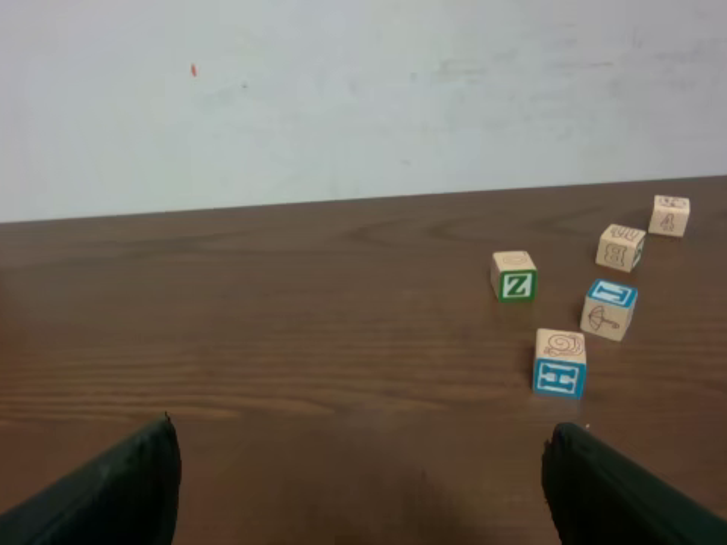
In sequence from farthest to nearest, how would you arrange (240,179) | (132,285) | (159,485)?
(240,179) > (132,285) > (159,485)

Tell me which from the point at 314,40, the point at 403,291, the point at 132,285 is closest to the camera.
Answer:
the point at 403,291

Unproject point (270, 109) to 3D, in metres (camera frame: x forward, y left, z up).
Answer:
(0.563, 0.107, 0.187)

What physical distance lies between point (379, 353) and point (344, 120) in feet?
1.022

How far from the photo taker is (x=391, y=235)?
20.72 inches

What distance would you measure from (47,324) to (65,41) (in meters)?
0.315

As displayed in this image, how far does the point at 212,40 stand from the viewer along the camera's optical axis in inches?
20.70

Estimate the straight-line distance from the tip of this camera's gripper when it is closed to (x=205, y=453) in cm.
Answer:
24.0

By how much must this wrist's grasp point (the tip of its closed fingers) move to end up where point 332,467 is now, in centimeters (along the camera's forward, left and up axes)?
(19.0, 1.7, -7.9)

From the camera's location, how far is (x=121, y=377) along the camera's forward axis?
1.199 feet

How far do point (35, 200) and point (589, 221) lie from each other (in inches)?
26.49

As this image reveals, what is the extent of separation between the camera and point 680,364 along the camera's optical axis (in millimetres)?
333

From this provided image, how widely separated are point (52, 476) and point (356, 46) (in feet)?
1.539

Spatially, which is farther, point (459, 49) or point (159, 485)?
point (459, 49)

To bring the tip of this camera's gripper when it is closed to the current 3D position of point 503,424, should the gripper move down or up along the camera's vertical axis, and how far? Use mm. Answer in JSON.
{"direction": "down", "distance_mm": 60}

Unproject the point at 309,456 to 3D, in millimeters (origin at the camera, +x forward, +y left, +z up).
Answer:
(293, 32, -110)

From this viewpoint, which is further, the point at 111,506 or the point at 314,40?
the point at 314,40

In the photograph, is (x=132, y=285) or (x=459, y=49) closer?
(x=132, y=285)

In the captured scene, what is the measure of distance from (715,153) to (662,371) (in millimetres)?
389

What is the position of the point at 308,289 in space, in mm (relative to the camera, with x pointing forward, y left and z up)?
(448, 50, -16)

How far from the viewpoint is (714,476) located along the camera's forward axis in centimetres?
26.1

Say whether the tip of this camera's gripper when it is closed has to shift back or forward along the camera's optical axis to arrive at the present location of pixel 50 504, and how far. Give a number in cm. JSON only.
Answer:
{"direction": "back", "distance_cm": 3.3}

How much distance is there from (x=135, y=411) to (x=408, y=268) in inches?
10.13

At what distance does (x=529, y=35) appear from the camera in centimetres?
51.6

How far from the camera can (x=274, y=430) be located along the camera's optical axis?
31.2 cm

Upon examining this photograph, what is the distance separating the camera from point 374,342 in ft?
1.239

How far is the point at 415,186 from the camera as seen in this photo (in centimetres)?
60.8
